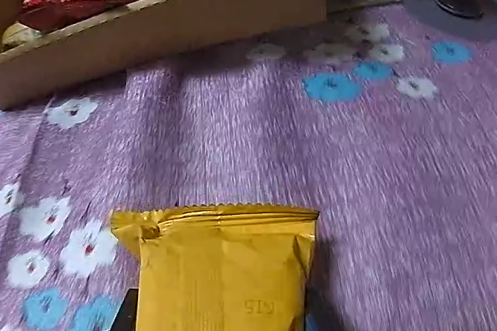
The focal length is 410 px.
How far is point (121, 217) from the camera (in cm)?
12.2
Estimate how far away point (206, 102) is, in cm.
18.5
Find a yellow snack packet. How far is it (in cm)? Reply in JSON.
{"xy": [221, 272], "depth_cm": 10.2}
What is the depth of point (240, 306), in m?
0.10
